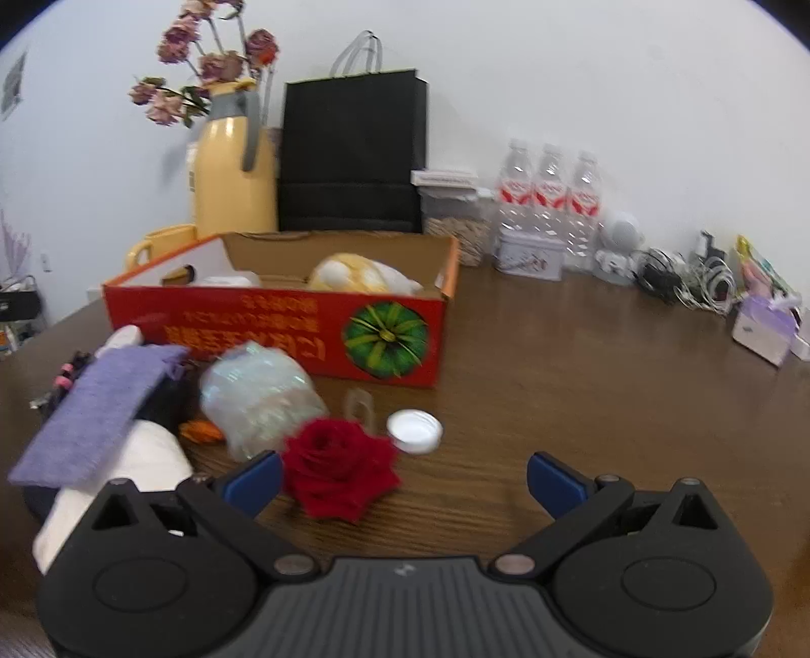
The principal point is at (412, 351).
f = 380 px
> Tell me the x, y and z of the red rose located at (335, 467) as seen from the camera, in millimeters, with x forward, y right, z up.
(164, -32, -46)
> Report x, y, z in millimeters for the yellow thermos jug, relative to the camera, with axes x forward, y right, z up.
(460, -256, 301)
